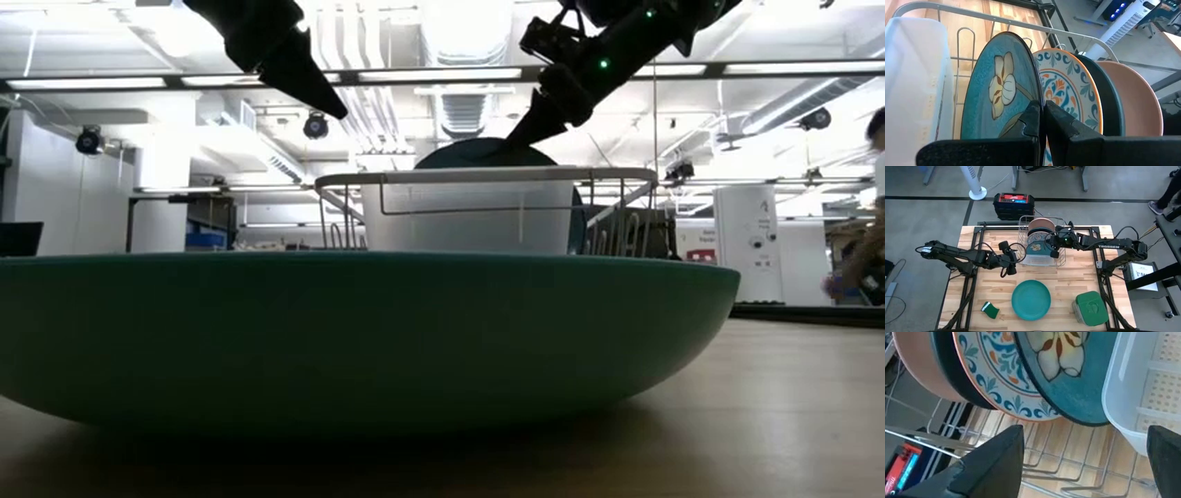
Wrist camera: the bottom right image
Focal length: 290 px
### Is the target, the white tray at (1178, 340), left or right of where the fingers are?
The white tray at (1178, 340)? right.

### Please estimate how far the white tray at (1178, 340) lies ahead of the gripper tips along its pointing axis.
Roughly 210 mm ahead of the tips.

